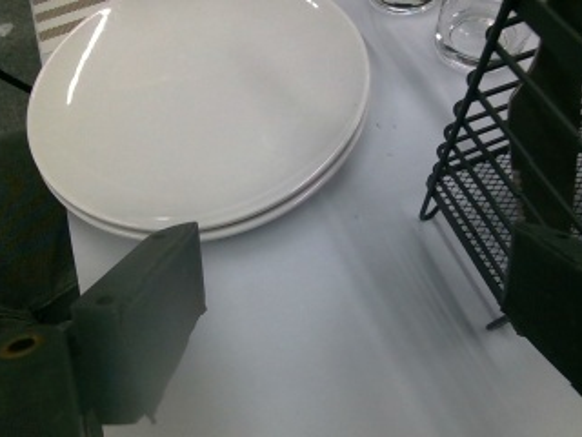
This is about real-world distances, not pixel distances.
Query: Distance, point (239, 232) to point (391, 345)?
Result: It's about 90 millimeters.
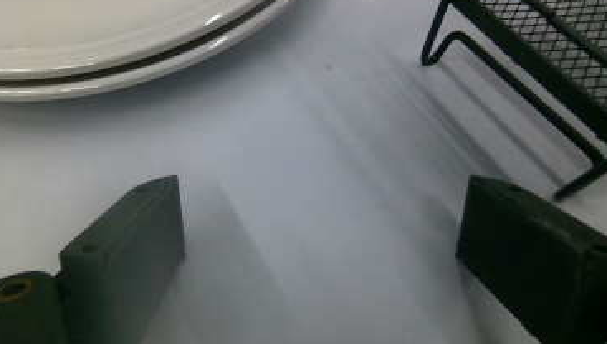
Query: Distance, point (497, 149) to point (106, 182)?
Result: It's about 126 millimeters.
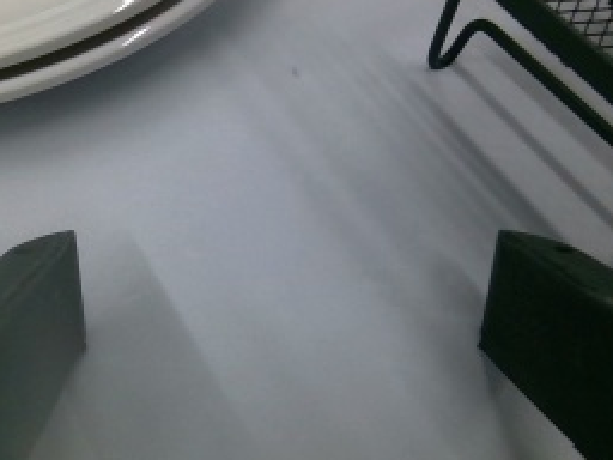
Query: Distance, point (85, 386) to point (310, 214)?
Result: It's about 58 millimeters.
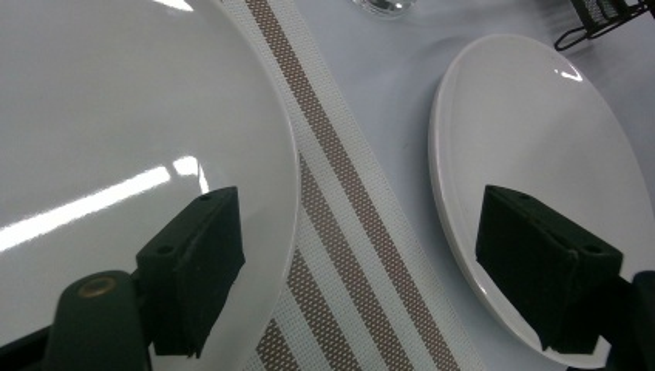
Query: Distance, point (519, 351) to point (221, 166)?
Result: It's about 190 millimeters.
